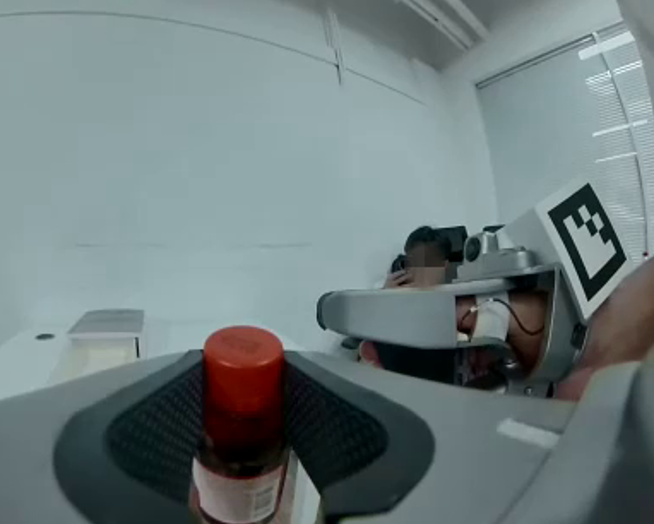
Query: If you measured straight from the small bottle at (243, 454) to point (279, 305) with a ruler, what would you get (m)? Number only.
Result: 1.079
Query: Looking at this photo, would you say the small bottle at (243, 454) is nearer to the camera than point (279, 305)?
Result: yes
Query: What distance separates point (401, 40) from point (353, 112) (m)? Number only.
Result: 1.348
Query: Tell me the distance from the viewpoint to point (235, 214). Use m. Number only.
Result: 1.019
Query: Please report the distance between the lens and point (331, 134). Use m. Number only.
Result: 1.354
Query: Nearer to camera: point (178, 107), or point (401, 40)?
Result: point (178, 107)
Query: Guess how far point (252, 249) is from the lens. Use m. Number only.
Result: 1.072
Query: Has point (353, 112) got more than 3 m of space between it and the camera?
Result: no
